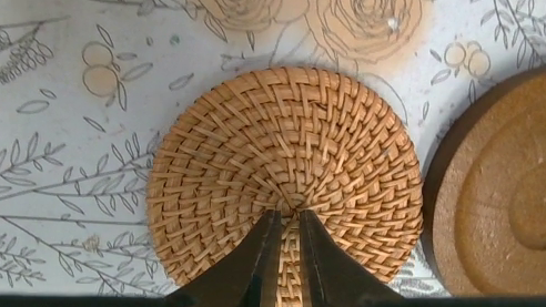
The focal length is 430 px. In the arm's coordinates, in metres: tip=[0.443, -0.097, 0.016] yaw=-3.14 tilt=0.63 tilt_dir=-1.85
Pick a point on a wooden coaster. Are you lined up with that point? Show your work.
Wooden coaster: pixel (535, 190)
Spot straight below the gripper: (286, 217)
Gap right in the picture ≈ 0.099 m
Gap up in the picture ≈ 0.005 m
Picture right, in the arm's axes = (cos(yaw), sin(yaw)) = (cos(-3.14), sin(-3.14)) = (-1.000, -0.002)
Picture up, in the arm's axes = (-sin(yaw), cos(yaw)) = (0.002, -1.000)
Move = gap right × picture right + gap up × picture up = 0.099 × (-1.000, -0.002) + 0.005 × (0.002, -1.000) = (-0.099, -0.005) m
Goal = tip + move = (0.443, -0.097) + (-0.099, -0.005) = (0.344, -0.102) m
Distance to move = √((-0.099)² + (-0.005)²) = 0.099 m
Lined up (within 0.02 m)? 0.099 ≥ 0.02, so no
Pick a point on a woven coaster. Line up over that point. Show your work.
Woven coaster: pixel (289, 140)
Spot straight below the gripper: (286, 217)
Gap right in the picture ≈ 0.001 m
Gap up in the picture ≈ 0.028 m
Picture right, in the arm's axes = (cos(yaw), sin(yaw)) = (cos(-3.14), sin(-3.14)) = (-1.000, -0.002)
Picture up, in the arm's axes = (-sin(yaw), cos(yaw)) = (0.002, -1.000)
Move = gap right × picture right + gap up × picture up = 0.001 × (-1.000, -0.002) + 0.028 × (0.002, -1.000) = (-0.001, -0.028) m
Goal = tip + move = (0.443, -0.097) + (-0.001, -0.028) = (0.442, -0.125) m
Distance to move = √((-0.001)² + (-0.028)²) = 0.028 m
Lined up before the move (within 0.02 m)? 0.028 ≥ 0.02, so no
